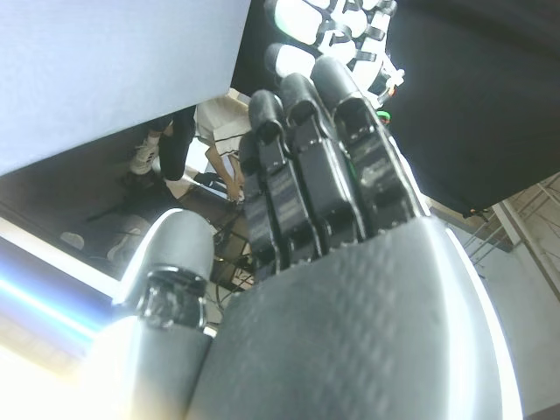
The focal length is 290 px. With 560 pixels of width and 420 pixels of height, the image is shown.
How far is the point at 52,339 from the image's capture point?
0.40 meters

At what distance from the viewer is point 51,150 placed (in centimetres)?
30.4

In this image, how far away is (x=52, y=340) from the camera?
1.317 ft

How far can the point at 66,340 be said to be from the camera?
1.324ft

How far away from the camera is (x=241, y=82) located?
0.89m

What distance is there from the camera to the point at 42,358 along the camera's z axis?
1.275 feet

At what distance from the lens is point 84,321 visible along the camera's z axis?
16.04 inches
